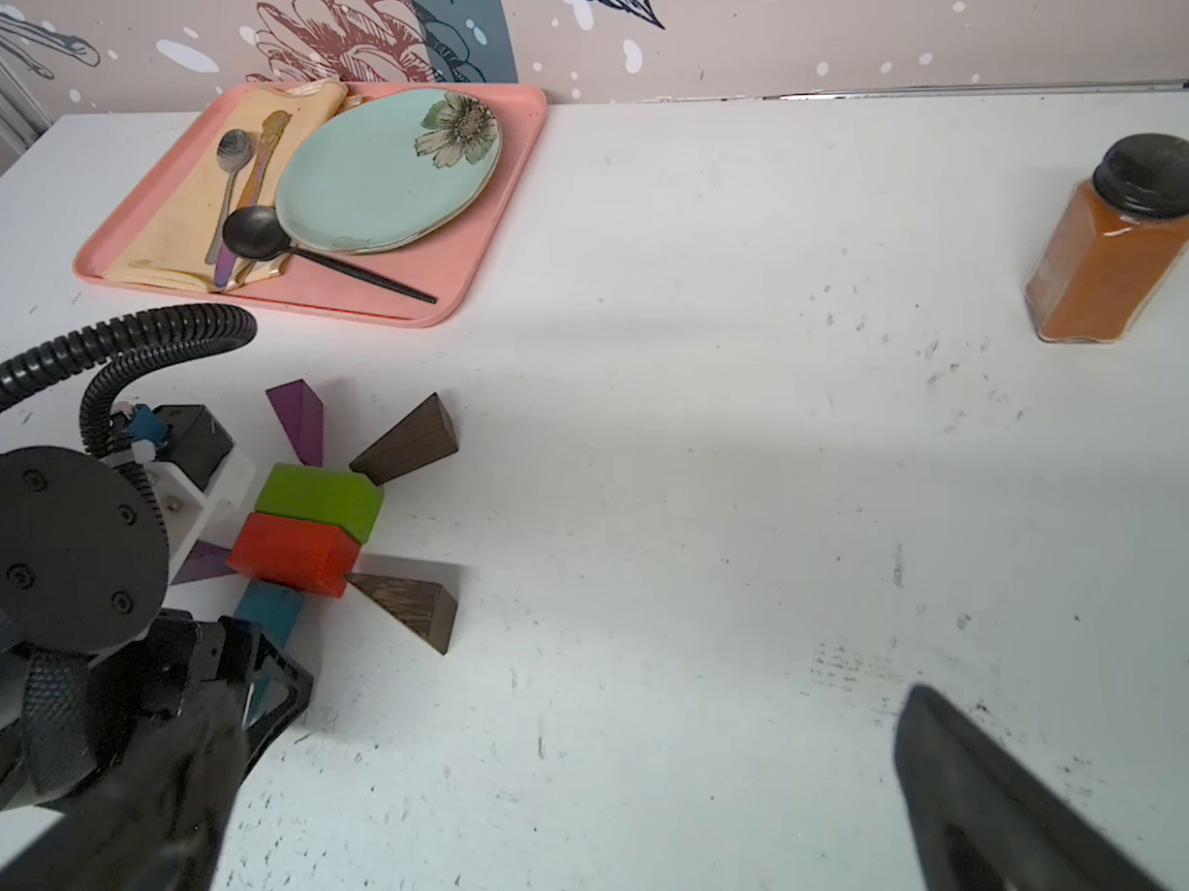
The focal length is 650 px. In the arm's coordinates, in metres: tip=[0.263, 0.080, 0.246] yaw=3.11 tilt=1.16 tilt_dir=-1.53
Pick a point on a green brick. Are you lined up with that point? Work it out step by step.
Green brick: pixel (320, 499)
Going straight down, the gripper lands at: (658, 854)
Offset right in the picture ≈ -0.178 m
Offset up in the picture ≈ 0.151 m
Picture right, in the arm's axes = (cos(yaw), sin(yaw)) = (cos(3.11), sin(3.11)) = (-1.000, 0.032)
Picture up, in the arm's axes = (-sin(yaw), cos(yaw)) = (-0.032, -1.000)
Move = offset right · picture right + offset up · picture up = -0.178 · (-1.000, 0.032) + 0.151 · (-0.032, -1.000) = (0.173, -0.157) m
Target = tip + move = (0.263, 0.080) + (0.173, -0.157) = (0.436, -0.077) m
Distance to move = √(0.173² + (-0.157)²) = 0.234 m
Lined up (within 0.02 m)? 0.234 ≥ 0.02, so no
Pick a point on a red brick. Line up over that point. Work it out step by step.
Red brick: pixel (291, 554)
Going straight down, the gripper lands at: (658, 854)
Offset right in the picture ≈ -0.187 m
Offset up in the picture ≈ 0.121 m
Picture right, in the arm's axes = (cos(yaw), sin(yaw)) = (cos(3.11), sin(3.11)) = (-1.000, 0.032)
Picture up, in the arm's axes = (-sin(yaw), cos(yaw)) = (-0.032, -1.000)
Move = offset right · picture right + offset up · picture up = -0.187 · (-1.000, 0.032) + 0.121 · (-0.032, -1.000) = (0.183, -0.127) m
Target = tip + move = (0.263, 0.080) + (0.183, -0.127) = (0.446, -0.047) m
Distance to move = √(0.183² + (-0.127)²) = 0.223 m
Already lined up (within 0.02 m)? 0.223 ≥ 0.02, so no
